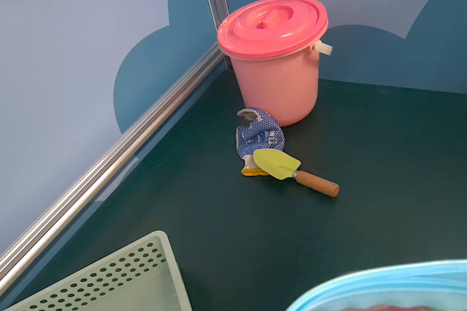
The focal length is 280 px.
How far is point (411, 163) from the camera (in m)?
0.517
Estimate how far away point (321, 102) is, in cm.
66.3
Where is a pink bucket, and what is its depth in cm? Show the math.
Position in the image: (269, 35)
Edge pixels: (237, 78), (321, 42)
Size in the image = √((321 − 237)² + (78 − 42)²) = 91 px
Actual size ≈ 17.1 cm
Depth = focal length × actual size ÷ size in the image = 280 × 17.1 ÷ 91 = 52.6 cm
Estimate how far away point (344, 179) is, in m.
0.518
